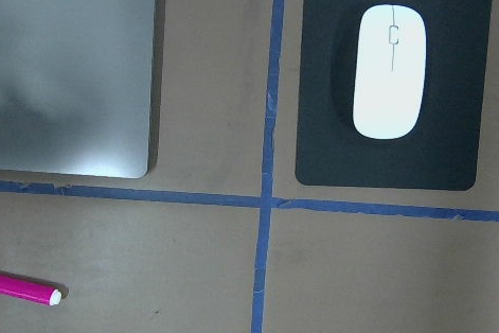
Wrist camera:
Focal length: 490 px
**Question:** What would a ruler say the mouse @ (392,34) is, lengthwise?
**Answer:** 11.2 cm

**Question:** Depth reading at the mouse @ (392,34)?
**Answer:** 40.8 cm

**Question:** The mouse @ (392,34): how wide?
**Answer:** 5.8 cm

